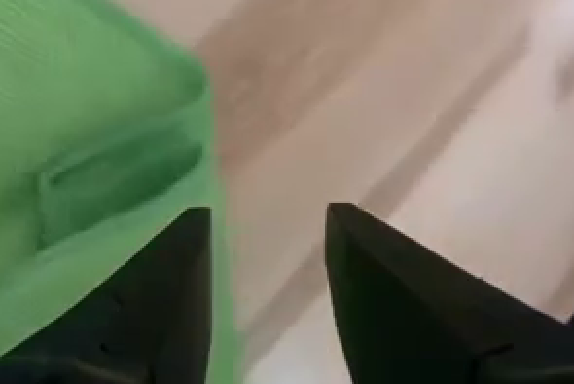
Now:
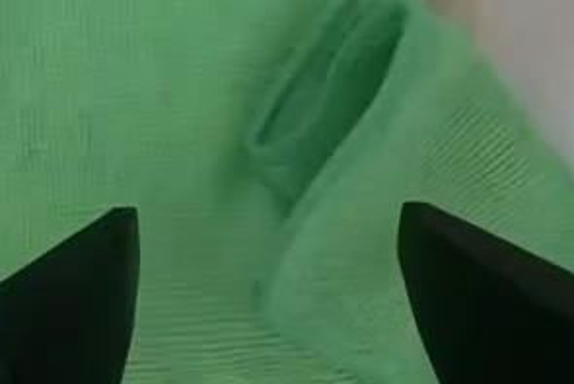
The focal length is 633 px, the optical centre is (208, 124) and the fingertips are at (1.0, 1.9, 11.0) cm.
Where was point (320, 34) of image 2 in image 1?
[135, 136]
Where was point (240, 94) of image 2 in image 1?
[54, 149]
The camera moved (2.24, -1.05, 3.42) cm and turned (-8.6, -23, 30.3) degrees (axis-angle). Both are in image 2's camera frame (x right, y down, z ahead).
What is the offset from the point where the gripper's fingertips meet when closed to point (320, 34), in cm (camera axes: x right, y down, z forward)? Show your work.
Match in image 1: (135, 136)
Lens distortion: small
Without the rotation = (135, 136) rotated by (8.6, 23, -30.3) degrees = (374, 11)
Parallax in x = 374 - 320 = 54 px
Pixels from centre = 374 - 208 = 166 px
Depth = (focal length * move right - pixels from centre * move ahead) / parallax = (633 * 2.24 - 166 * 3.42) / 54 = (1417.92 - 567.72) / 54 = 850.2 / 54 = 15.7 cm
Right of the camera = (x - centre x) * depth / focal length = (320 - 208) * 15.7 / 633 = 2.8 cm
Down from the camera = (y - centre y) * depth / focal length = (34 - 124) * 15.7 / 633 = -2.2 cm
Offset = (right, down, depth) - fingertips = (2.8, -2.2, 15.7) - (1.0, 1.9, 11.0) = (1.8, -4.1, 4.7) cm
Would the fingertips close on that exact spot? no
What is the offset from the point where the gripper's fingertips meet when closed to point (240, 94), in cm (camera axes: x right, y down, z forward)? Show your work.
Match in image 1: (54, 149)
Lens distortion: small
Without the rotation = (54, 149) rotated by (8.6, 23, -30.3) degrees = (309, 64)
Parallax in x = 309 - 240 = 69 px
Pixels from centre = 309 - 208 = 101 px
Depth = (focal length * move right - pixels from centre * move ahead) / parallax = (633 * 2.24 - 101 * 3.42) / 69 = (1417.92 - 345.42) / 69 = 1072.5 / 69 = 15.5 cm
Right of the camera = (x - centre x) * depth / focal length = (240 - 208) * 15.5 / 633 = 0.8 cm
Down from the camera = (y - centre y) * depth / focal length = (94 - 124) * 15.5 / 633 = -0.7 cm
Offset = (right, down, depth) - fingertips = (0.8, -0.7, 15.5) - (1.0, 1.9, 11.0) = (-0.2, -2.6, 4.5) cm
Would the fingertips close on that exact spot? no
